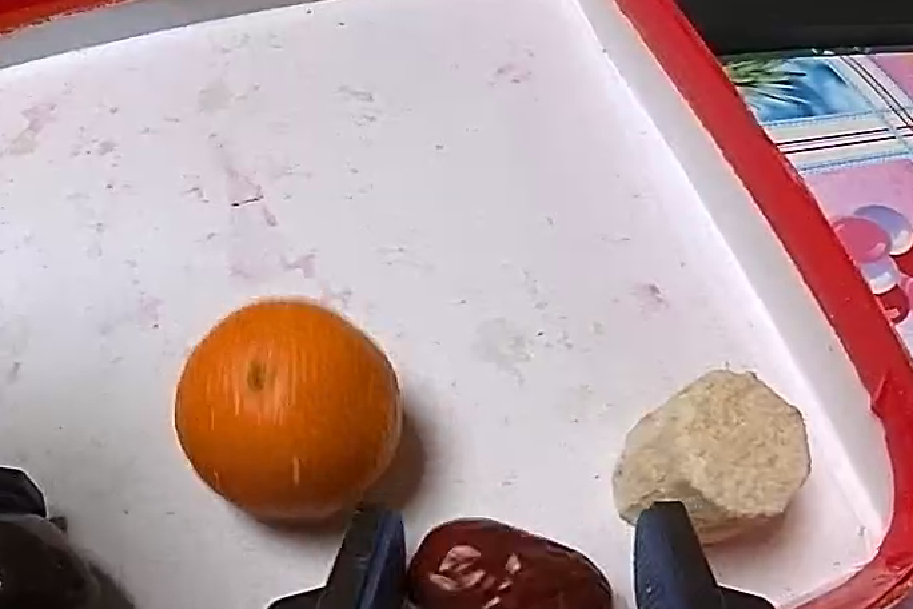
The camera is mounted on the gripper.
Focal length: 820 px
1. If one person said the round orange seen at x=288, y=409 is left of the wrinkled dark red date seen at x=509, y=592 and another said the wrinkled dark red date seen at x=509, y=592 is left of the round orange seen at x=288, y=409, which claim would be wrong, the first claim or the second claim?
The second claim.
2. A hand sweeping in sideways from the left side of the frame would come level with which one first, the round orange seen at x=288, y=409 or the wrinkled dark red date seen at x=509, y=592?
The round orange.
